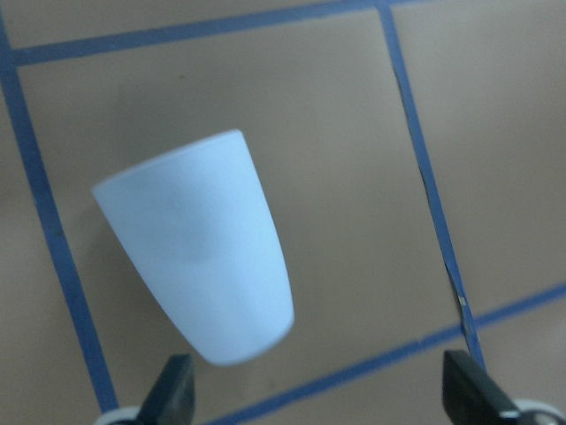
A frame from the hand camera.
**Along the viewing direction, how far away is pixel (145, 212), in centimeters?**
I'd say 19.3 cm.

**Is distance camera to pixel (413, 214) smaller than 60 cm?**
Yes.

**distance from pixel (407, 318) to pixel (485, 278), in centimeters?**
I get 6.9 cm.

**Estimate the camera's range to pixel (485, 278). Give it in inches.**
11.8 in from the camera.

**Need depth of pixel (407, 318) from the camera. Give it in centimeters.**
28.4 cm, roughly.

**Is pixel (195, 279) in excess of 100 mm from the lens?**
Yes.

